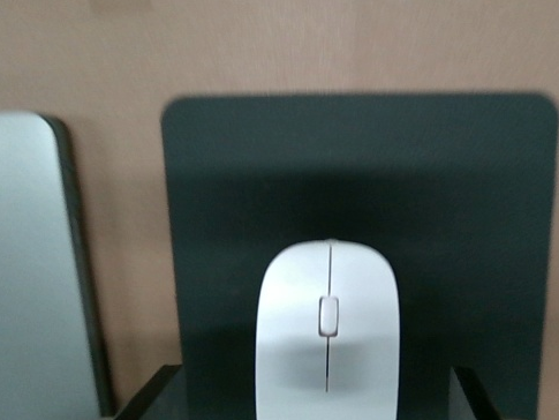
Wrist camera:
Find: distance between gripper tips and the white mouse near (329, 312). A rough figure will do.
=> Looks like 3 centimeters.
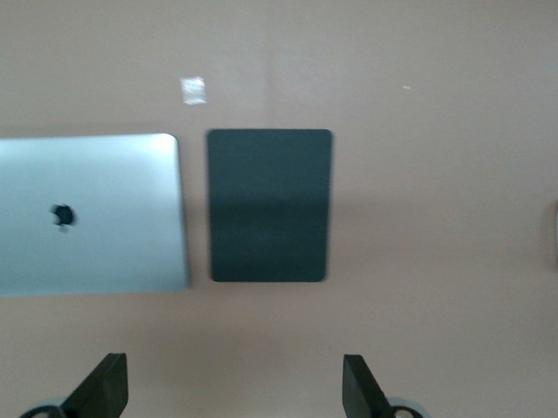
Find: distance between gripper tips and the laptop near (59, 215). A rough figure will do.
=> Looks like 42 centimeters.
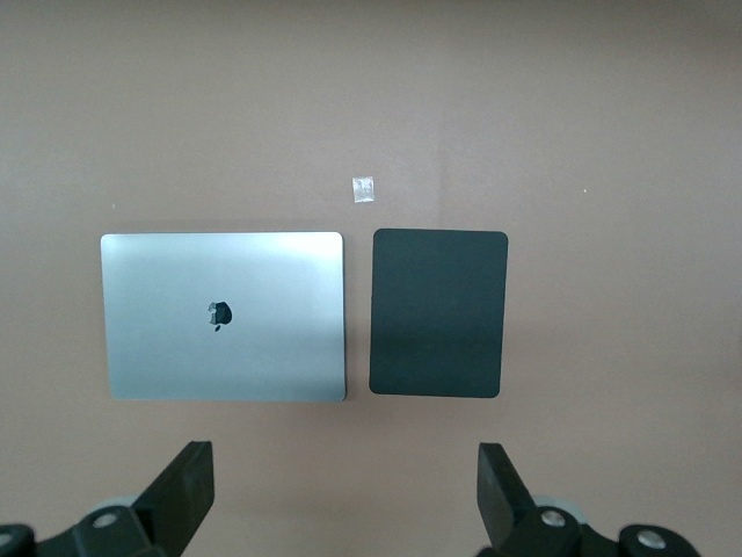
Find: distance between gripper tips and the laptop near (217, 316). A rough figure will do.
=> Looks like 44 centimeters.
